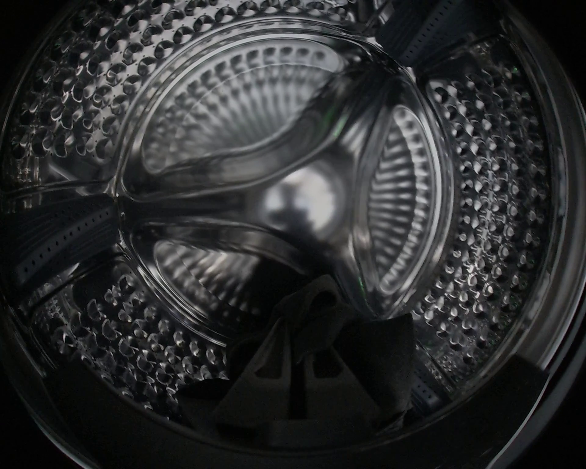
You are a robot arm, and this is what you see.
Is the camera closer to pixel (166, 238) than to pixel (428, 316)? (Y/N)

Y.

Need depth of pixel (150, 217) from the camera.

That's 15.8 cm.

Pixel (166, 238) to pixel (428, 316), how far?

39.8 cm or so.

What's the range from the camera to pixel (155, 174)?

The camera is 14.9 cm from pixel (155, 174).

